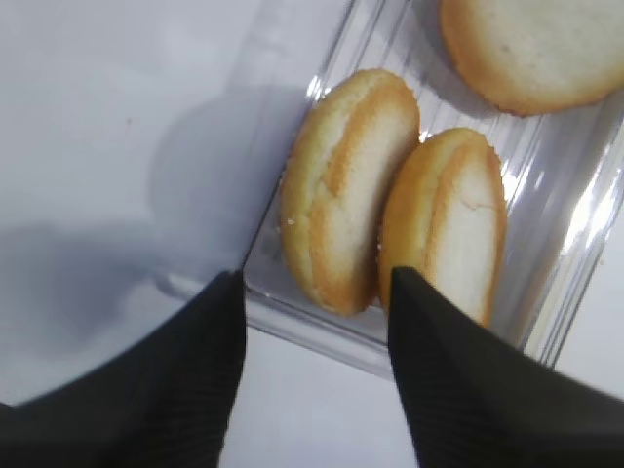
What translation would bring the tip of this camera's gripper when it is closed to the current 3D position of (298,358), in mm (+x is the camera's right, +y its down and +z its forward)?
(-8, 44, 112)

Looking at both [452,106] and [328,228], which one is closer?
[328,228]

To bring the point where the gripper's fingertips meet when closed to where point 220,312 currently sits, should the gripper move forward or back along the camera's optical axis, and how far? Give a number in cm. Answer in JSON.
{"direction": "back", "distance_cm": 2.6}

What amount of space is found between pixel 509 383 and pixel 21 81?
0.226 metres

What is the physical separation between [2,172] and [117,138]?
0.051m

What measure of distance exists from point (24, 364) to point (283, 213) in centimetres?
15.2

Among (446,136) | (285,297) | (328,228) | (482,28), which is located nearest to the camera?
(328,228)

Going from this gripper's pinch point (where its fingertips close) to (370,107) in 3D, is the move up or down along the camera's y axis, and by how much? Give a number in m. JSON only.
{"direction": "up", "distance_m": 0.063}

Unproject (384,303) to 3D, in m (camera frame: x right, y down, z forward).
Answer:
(0.027, 0.034, 0.177)

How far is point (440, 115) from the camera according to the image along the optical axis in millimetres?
235

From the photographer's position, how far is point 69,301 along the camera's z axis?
21.9 centimetres

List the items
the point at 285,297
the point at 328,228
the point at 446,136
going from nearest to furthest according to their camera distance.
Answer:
the point at 328,228 → the point at 446,136 → the point at 285,297

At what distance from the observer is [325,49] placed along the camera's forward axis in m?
0.226

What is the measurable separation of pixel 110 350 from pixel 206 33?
152 mm

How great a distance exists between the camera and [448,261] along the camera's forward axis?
179 millimetres

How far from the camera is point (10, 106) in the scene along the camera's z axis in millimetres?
211

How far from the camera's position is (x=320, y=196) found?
0.148 metres

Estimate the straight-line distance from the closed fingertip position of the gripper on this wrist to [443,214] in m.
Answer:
0.071

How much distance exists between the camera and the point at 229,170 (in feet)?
0.735

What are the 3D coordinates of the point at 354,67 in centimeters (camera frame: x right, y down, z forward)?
(2.0, -6.9, 22.9)

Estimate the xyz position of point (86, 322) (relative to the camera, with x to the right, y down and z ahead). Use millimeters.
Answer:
(-104, 50, 220)

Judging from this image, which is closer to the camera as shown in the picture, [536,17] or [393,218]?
[393,218]

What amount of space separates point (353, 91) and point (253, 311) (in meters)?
0.120

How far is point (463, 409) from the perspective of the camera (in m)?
0.070

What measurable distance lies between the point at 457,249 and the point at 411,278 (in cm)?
8.1

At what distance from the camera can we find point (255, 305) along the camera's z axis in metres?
0.229

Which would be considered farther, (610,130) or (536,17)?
(610,130)
